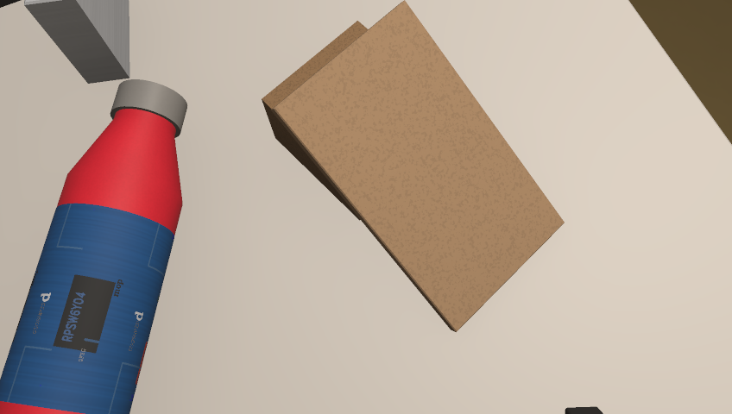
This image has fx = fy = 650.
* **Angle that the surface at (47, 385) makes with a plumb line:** 82 degrees
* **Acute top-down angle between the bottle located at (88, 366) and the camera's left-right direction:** 82 degrees
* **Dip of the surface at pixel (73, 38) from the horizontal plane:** 90 degrees
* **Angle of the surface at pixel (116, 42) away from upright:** 0 degrees
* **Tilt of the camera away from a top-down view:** 21 degrees
